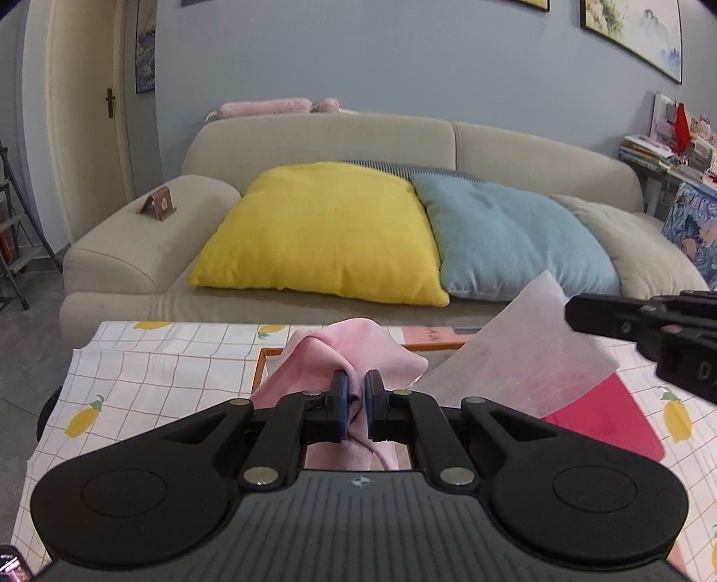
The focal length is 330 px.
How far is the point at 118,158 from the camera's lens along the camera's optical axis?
1979mm

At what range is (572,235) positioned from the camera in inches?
22.52

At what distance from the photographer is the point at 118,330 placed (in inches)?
17.78

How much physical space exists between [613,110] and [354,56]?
1.224 m

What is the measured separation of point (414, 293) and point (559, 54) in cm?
137.1

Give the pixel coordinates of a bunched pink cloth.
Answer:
(345, 354)

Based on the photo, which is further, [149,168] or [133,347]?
[149,168]

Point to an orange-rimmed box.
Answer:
[269, 354]

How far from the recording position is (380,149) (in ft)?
3.433

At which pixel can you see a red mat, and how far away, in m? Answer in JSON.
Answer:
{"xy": [614, 425], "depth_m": 0.205}

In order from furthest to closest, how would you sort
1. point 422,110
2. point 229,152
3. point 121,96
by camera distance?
point 121,96, point 422,110, point 229,152

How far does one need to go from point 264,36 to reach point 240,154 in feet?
1.712

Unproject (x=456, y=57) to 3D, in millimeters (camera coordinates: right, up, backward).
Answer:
(376, 940, -1007)

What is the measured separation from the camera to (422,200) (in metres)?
0.700

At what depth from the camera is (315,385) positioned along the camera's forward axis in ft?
0.460

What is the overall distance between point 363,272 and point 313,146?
2.438 feet

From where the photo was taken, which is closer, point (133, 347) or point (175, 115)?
point (133, 347)

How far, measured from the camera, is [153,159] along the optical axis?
6.656 ft

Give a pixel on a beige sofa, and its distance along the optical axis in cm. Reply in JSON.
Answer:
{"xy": [323, 134], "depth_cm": 104.2}

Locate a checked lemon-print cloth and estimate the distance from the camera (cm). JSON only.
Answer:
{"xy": [148, 367], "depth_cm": 38.9}

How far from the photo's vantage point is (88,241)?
0.567 m

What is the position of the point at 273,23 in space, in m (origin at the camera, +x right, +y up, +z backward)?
(-0.332, 1.063, -0.926)
